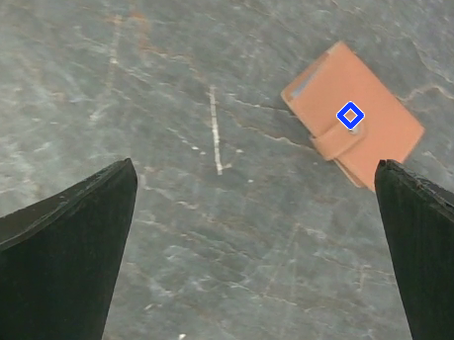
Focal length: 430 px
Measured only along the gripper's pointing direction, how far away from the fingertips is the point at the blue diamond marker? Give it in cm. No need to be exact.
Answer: Close to 14 centimetres.
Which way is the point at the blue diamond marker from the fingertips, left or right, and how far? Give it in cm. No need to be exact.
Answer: From here, 7 centimetres right.
